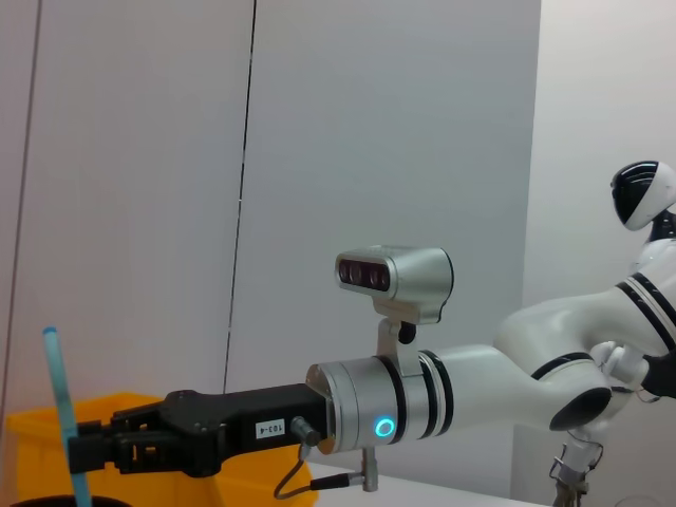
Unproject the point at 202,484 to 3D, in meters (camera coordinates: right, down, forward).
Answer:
(-0.088, 0.157, 0.445)

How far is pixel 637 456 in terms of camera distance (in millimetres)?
2238

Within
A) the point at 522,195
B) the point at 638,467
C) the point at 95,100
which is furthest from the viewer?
the point at 638,467

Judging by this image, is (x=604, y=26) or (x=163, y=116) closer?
(x=163, y=116)

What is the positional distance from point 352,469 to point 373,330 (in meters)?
0.19

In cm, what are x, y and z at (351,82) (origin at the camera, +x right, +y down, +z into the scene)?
(2.8, -24.2, 89.9)

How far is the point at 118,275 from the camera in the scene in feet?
2.21

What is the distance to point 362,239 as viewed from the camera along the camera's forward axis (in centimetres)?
88.7

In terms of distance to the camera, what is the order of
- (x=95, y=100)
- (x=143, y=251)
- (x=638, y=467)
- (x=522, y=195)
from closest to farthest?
(x=95, y=100)
(x=143, y=251)
(x=522, y=195)
(x=638, y=467)

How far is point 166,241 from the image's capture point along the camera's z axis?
75.5 cm

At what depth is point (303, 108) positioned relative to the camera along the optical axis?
35.95 inches

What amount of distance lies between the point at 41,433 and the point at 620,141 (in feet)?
7.59

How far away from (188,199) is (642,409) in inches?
78.82

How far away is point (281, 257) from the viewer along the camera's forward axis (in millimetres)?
913

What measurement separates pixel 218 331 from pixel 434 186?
359mm

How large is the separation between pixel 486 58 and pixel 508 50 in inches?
1.16

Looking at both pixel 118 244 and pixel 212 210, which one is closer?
pixel 118 244

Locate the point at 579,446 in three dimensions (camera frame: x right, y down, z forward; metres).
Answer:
(0.723, 0.554, 1.893)

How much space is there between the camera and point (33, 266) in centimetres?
56.1

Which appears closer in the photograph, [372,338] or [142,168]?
[142,168]

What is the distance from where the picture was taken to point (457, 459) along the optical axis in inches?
33.03

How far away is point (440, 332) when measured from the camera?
0.85m

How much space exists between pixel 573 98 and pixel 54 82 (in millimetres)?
2191
